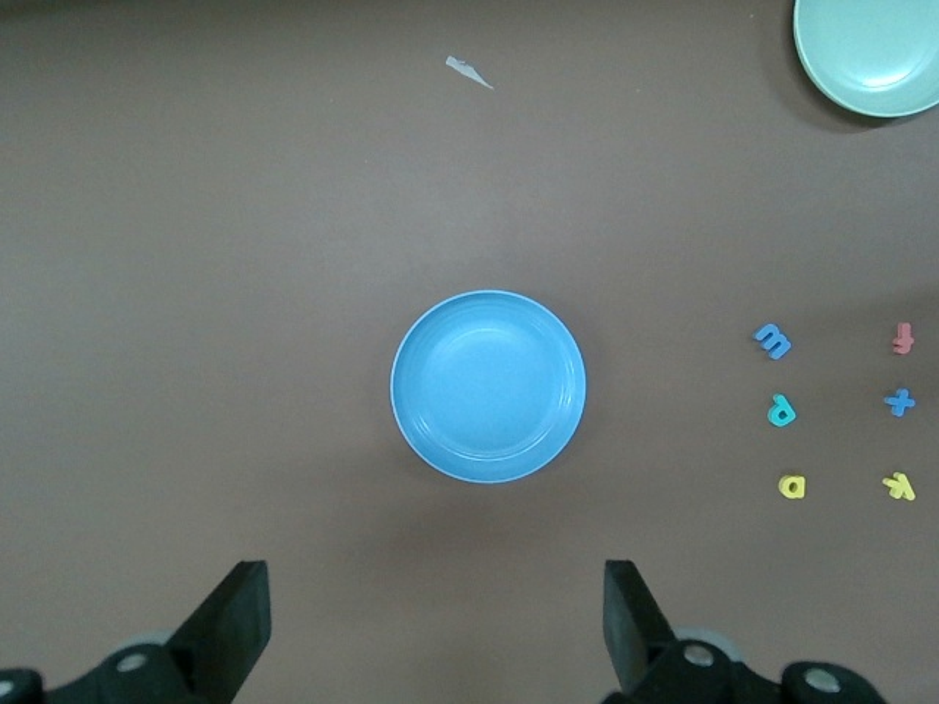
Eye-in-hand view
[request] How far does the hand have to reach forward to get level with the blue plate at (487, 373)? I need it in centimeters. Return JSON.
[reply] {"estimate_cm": 42.9}
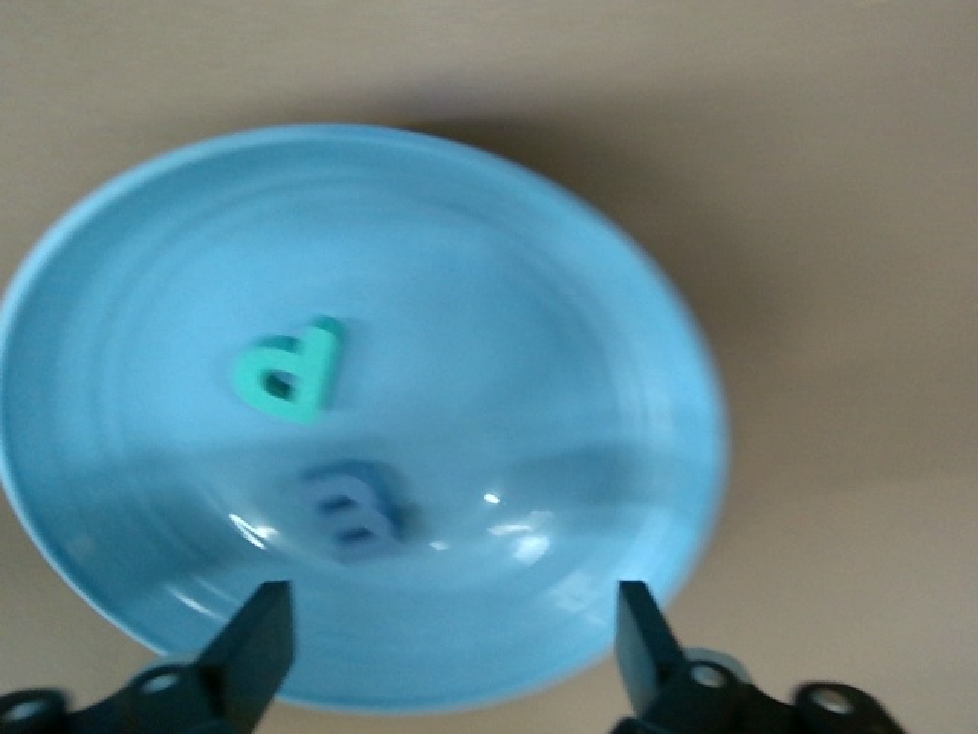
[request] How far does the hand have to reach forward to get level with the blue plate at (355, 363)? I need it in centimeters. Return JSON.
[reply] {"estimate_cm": 0.9}
